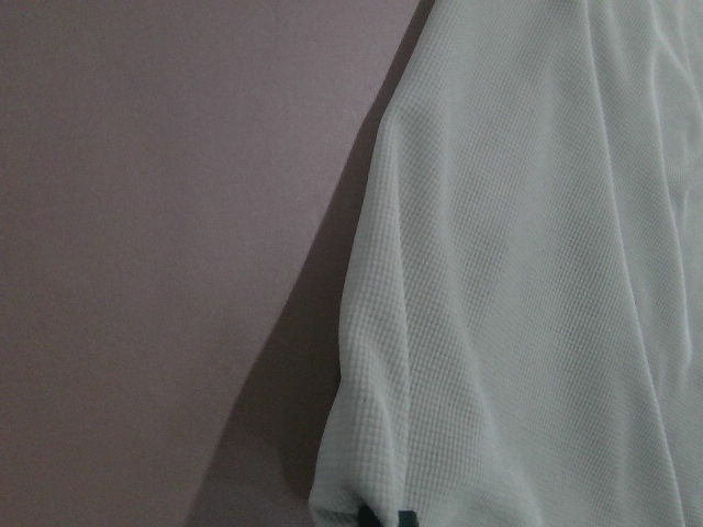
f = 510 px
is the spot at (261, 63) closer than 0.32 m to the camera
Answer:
Yes
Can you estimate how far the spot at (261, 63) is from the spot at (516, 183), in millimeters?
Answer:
129 mm
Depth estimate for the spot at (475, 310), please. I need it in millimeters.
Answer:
221 mm
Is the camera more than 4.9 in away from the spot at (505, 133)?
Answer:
Yes
